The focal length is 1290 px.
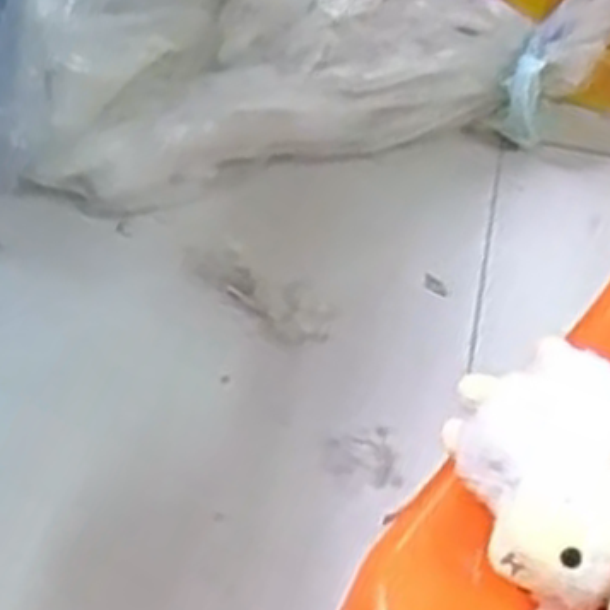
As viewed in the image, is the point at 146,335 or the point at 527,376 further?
the point at 146,335

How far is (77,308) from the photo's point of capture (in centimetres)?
106.7

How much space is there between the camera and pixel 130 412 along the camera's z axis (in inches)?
40.26

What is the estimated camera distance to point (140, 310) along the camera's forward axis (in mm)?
1063

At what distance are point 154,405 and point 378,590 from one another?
18.94 inches

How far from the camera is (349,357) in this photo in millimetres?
1034

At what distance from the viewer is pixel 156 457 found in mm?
999

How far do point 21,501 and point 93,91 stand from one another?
33.2 cm

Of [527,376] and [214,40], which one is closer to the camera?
[527,376]

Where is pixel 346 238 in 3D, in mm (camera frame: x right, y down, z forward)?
(35, -58, 1110)

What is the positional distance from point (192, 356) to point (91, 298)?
0.341ft

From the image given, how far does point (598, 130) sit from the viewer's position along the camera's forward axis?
48.67 inches

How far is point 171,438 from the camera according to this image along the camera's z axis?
3.304 ft

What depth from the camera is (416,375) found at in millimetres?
1026

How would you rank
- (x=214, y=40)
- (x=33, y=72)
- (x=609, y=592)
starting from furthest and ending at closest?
(x=214, y=40) → (x=33, y=72) → (x=609, y=592)

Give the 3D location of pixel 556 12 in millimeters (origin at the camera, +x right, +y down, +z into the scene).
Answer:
(218, -254, 1121)

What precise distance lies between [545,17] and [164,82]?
1.118ft

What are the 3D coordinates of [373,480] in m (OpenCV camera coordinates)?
(0.049, 0.128, 0.971)

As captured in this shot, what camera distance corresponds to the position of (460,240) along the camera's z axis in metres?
1.122

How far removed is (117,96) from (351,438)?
0.338 m

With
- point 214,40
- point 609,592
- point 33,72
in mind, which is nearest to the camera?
point 609,592

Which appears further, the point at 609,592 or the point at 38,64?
the point at 38,64

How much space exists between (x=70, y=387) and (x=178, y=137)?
0.725 ft
